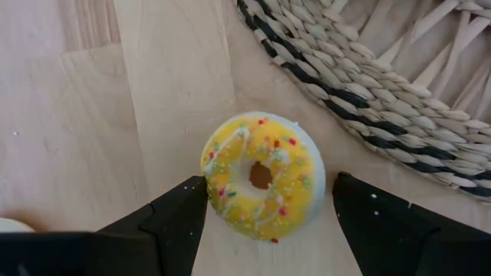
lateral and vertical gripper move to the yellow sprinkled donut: left: 0.5cm / up: 1.0cm
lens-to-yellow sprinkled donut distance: 9.4cm
